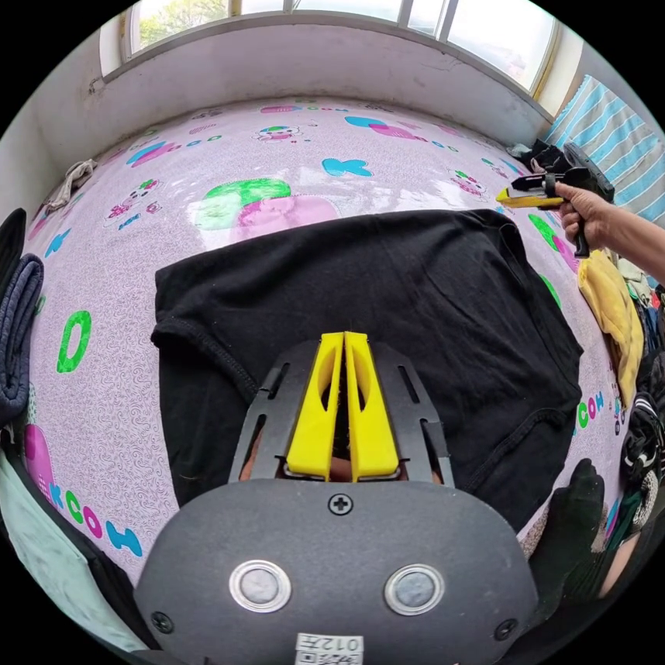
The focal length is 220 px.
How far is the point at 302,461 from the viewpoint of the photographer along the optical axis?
61mm

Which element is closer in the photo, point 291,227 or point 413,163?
point 291,227

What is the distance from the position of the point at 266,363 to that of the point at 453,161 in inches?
24.25

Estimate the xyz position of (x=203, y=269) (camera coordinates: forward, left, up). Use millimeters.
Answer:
(175, 118, 58)

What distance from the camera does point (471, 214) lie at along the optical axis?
0.261 metres

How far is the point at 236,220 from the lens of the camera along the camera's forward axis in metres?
0.225

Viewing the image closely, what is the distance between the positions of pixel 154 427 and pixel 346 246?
0.786ft

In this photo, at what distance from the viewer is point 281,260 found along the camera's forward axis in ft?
0.633

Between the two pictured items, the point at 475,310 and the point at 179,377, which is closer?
the point at 179,377

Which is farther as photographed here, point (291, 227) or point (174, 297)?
point (291, 227)

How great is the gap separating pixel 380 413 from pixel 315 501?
4.0 centimetres

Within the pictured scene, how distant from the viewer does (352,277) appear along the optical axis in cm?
19.4

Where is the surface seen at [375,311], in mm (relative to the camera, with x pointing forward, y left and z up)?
(184, -37, 18)

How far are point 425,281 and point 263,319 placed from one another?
156 mm

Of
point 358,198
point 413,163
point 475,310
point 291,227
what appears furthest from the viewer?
point 413,163

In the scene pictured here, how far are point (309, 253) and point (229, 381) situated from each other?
13.5cm

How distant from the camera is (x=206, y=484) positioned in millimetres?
117

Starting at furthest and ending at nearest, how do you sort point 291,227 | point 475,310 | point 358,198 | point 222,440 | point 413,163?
point 413,163 → point 358,198 → point 291,227 → point 475,310 → point 222,440

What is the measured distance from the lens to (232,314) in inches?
6.58

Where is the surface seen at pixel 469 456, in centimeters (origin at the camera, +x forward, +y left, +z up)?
(14.0, -11.3, -10.1)

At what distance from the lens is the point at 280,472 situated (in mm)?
59

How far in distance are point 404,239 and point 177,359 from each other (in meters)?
0.251

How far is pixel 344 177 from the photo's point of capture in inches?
11.21
